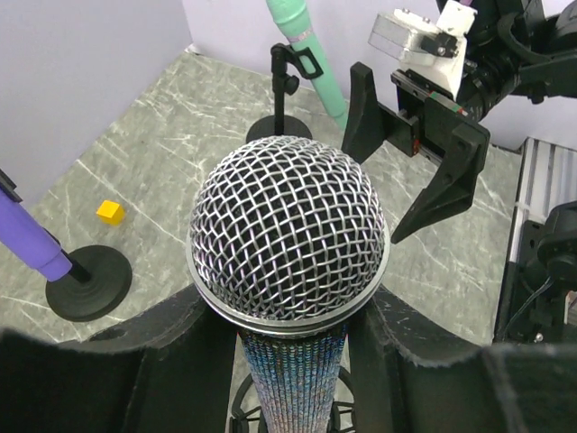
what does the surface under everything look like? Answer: it's a grey, marbled-looking surface.
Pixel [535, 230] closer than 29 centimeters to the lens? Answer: no
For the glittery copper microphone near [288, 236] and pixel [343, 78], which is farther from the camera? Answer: pixel [343, 78]
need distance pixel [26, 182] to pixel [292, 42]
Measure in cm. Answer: 45.1 centimeters
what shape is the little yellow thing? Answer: a small cube
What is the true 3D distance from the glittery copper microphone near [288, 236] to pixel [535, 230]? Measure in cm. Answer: 62.4 centimeters
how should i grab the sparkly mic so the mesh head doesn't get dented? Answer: gently, by the handle
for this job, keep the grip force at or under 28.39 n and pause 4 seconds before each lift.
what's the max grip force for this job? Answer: the max grip force is 28.39 n.
